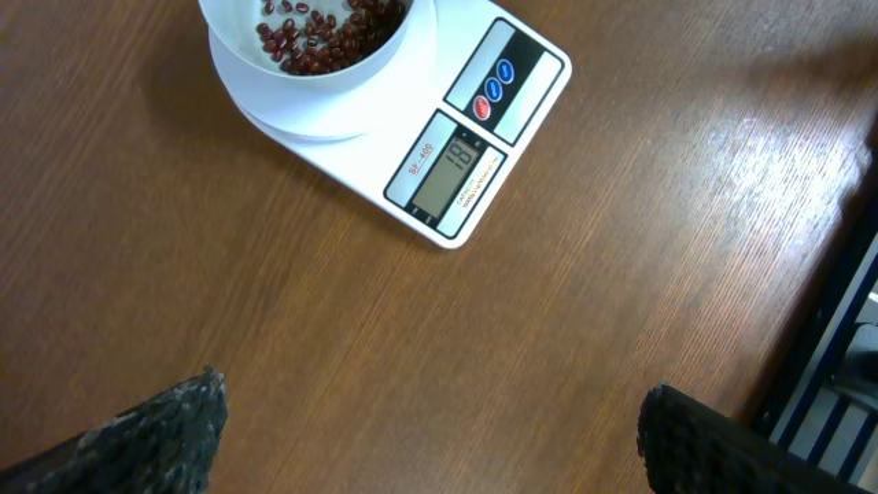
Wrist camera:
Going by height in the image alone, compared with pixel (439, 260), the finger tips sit lower.
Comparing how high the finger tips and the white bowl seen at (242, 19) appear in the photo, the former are lower.
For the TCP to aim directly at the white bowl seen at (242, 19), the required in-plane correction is 117 millimeters to the left and 78 millimeters up.
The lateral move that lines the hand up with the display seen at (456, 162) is 11 millimeters to the right.
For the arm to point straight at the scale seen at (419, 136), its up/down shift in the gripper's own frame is 10 millimeters up.
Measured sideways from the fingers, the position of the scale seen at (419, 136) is 13 millimeters to the left.
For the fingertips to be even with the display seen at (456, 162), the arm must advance 215 millimeters.
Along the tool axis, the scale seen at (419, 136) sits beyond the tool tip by 220 millimeters.
